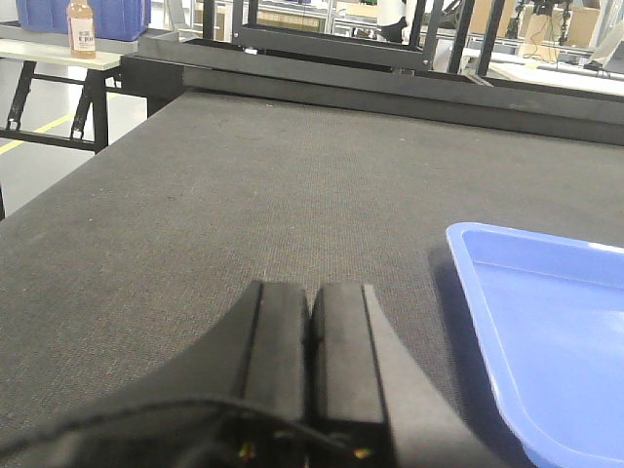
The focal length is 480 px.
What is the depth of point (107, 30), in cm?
131.2
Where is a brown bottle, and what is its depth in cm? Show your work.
Pixel: (79, 46)
Edges: (69, 30), (93, 28)
Apparent size = sqrt((93 - 69)^2 + (30 - 28)^2) = 24 px
True size: about 5.5 cm
Depth = focal length * true size / apparent size = 480 * 5.5 / 24 = 110.0 cm
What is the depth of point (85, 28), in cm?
114.5
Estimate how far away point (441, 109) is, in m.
0.95
